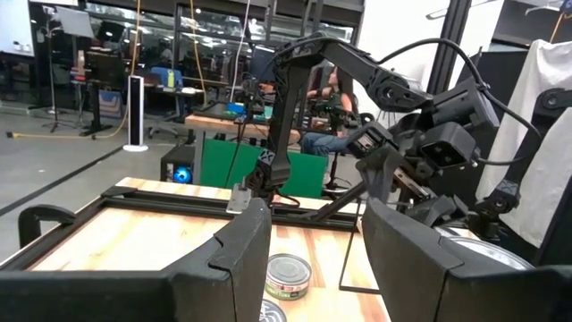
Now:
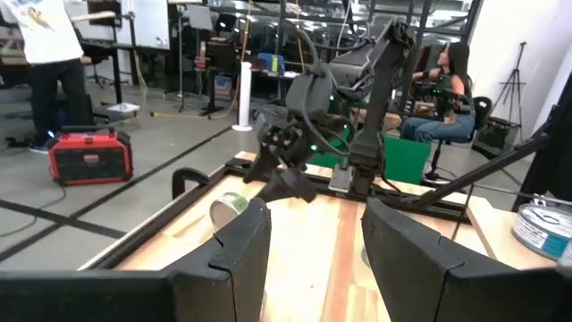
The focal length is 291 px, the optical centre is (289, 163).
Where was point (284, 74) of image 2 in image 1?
[182, 90]
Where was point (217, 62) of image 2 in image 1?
[101, 74]
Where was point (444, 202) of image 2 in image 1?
[340, 214]
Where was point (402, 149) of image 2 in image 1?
[304, 162]
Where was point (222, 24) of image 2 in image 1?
[109, 33]
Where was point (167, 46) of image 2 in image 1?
[30, 53]
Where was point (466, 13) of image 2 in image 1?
[348, 41]
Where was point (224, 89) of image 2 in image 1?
[112, 105]
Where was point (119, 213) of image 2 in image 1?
out of view
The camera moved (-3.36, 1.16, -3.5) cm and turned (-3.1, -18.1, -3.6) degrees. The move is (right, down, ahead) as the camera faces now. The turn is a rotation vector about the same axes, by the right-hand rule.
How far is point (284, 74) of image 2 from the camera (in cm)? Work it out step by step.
Match in image 1: (182, 90)
Lens distortion: small
Corrected for the turn = (182, 90) rotated by (3.1, 18.1, 3.6) degrees = (282, 74)
Shift in x = 282 - 284 = -2 px, too small to triangulate
Estimated depth ~ 396.2 cm
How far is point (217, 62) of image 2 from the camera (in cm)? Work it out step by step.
Match in image 1: (101, 74)
Lens distortion: small
Corrected for the turn = (101, 74) rotated by (3.1, 18.1, 3.6) degrees = (216, 62)
Shift in x = 216 - 217 = -1 px, too small to triangulate
Estimated depth ~ 403.0 cm
